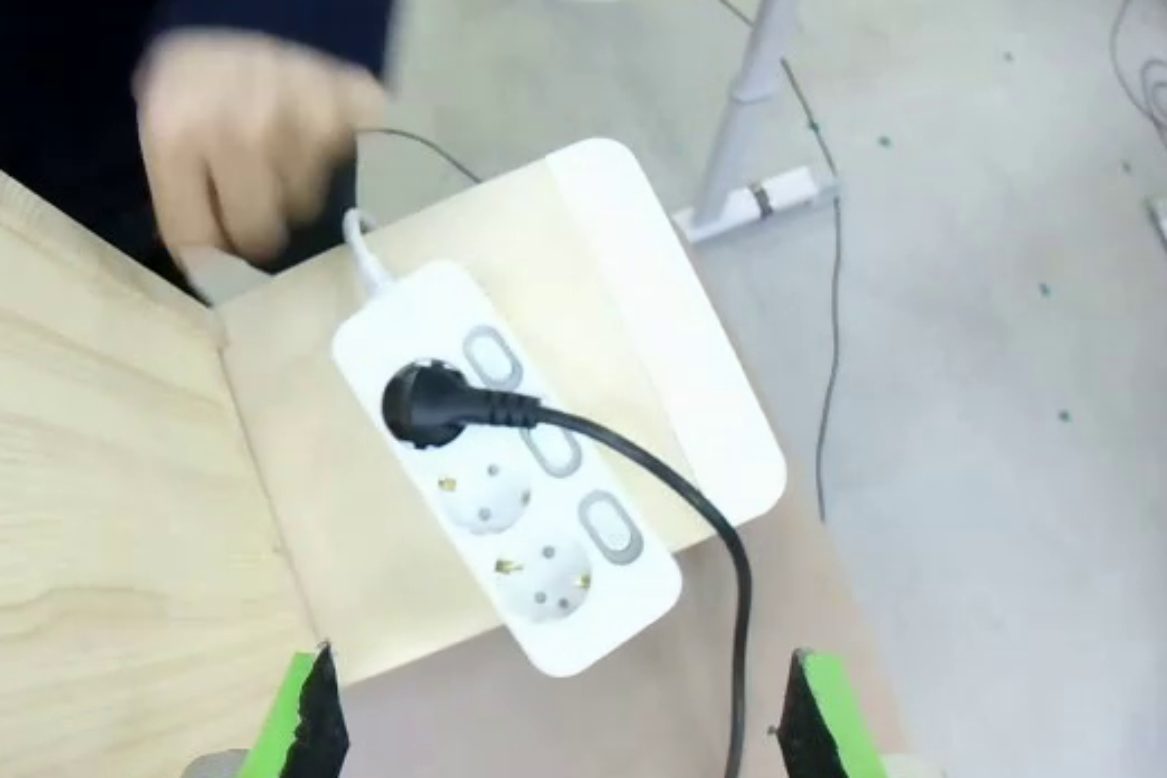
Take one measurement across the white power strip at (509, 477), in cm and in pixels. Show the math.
Physical size ≈ 17.3 cm
Opposite edges: (381, 294), (623, 640)
Size in the image = √((623 − 381)² + (640 − 294)²) = 422 px
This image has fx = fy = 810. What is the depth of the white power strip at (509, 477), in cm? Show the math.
Distance from the camera = focal length × physical size ÷ size in the image = 810 × 17.3 ÷ 422 = 33.2 cm
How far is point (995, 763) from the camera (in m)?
1.216
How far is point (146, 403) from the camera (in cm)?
27.5
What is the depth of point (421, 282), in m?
0.333
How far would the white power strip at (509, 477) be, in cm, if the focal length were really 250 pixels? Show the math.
Distance from the camera = focal length × physical size ÷ size in the image = 250 × 17.3 ÷ 422 = 10.2 cm
